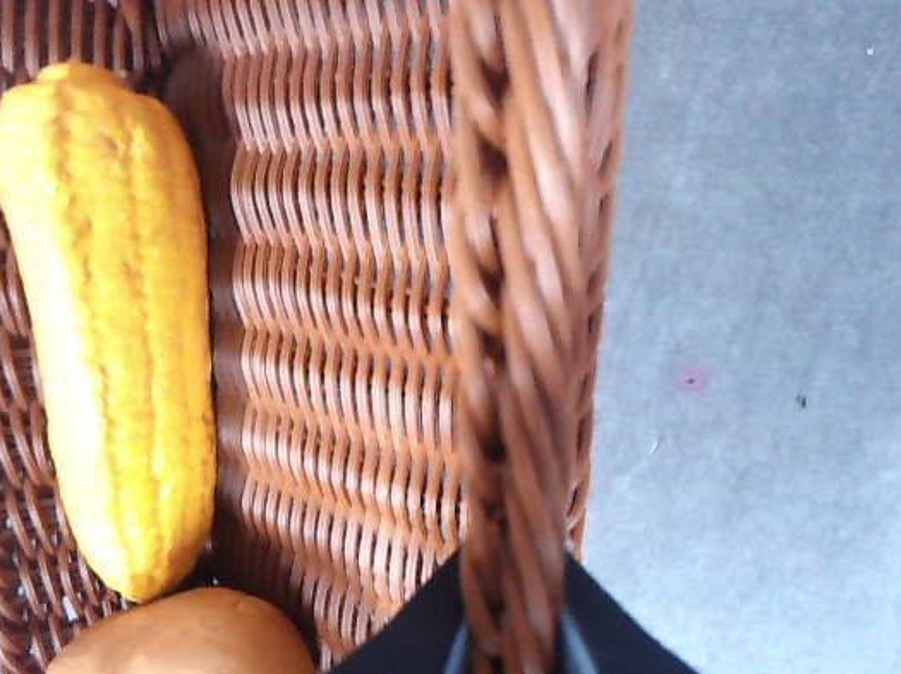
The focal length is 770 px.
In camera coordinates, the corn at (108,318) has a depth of 189 mm.
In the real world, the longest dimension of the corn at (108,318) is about 134 mm.
